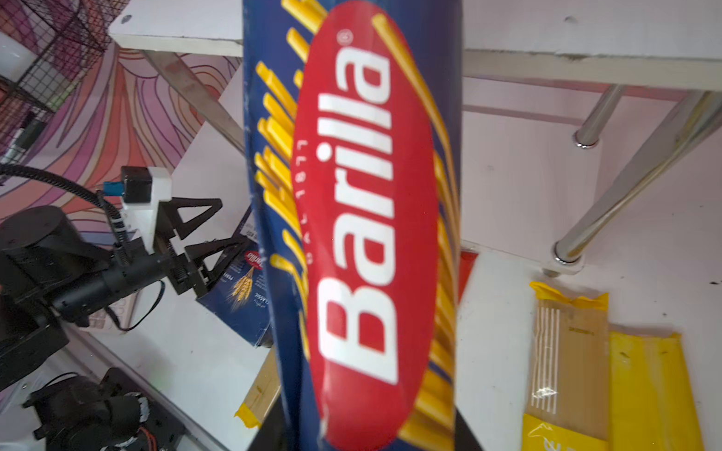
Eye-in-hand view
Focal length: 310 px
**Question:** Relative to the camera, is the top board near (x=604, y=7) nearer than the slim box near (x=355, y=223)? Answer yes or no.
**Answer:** no

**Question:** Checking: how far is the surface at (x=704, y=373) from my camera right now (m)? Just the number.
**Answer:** 0.380

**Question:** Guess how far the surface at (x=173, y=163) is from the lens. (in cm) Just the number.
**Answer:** 77.5

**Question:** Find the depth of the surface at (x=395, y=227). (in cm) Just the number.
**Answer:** 6.1

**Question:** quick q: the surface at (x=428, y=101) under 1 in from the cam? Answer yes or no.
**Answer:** no

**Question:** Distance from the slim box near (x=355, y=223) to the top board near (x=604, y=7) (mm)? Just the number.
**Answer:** 185

